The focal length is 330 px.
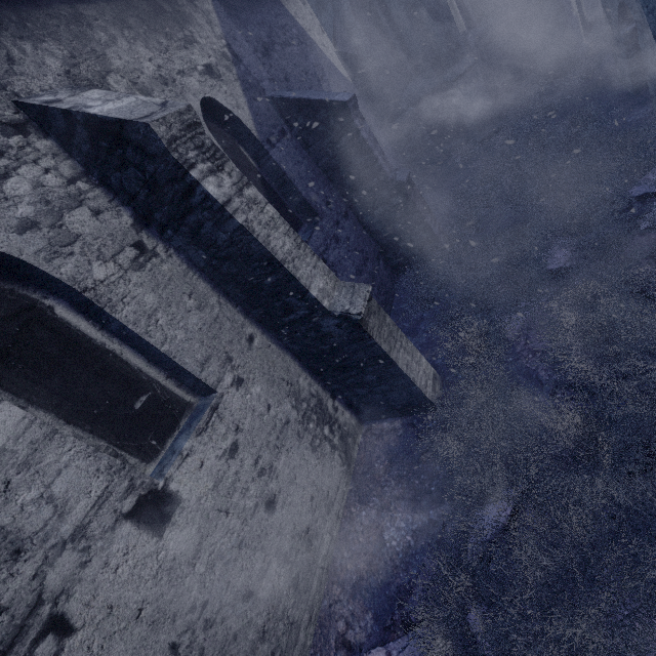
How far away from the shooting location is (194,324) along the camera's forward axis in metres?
3.96

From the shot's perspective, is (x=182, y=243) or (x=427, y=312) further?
(x=427, y=312)

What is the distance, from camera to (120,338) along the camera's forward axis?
3646mm

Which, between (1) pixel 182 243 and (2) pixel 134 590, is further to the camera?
(1) pixel 182 243

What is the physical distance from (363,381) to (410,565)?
2310 mm

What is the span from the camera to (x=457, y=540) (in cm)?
363

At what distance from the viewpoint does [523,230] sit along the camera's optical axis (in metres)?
6.20

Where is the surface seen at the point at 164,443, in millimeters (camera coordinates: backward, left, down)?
(-3711, 1850, 1305)

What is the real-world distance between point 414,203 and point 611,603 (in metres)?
6.73

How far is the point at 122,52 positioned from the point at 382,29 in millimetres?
10453

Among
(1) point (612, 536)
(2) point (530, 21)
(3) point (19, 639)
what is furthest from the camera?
(2) point (530, 21)

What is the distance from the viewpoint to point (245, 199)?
145 inches

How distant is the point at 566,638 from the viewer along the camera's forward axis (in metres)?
2.50

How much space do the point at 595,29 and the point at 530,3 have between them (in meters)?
4.18

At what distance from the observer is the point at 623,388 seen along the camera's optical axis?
137 inches

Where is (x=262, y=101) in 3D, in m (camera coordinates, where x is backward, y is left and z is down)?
(-6.35, 1.26, -4.37)

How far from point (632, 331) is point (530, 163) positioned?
18.9ft

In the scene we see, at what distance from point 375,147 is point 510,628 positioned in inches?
296

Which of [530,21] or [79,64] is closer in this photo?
[79,64]

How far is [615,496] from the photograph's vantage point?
9.07 feet

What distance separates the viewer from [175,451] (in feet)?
11.6

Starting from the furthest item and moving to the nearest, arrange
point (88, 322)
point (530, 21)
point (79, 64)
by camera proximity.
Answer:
point (530, 21) → point (79, 64) → point (88, 322)

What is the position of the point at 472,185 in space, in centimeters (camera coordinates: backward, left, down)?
(-888, -390, -387)
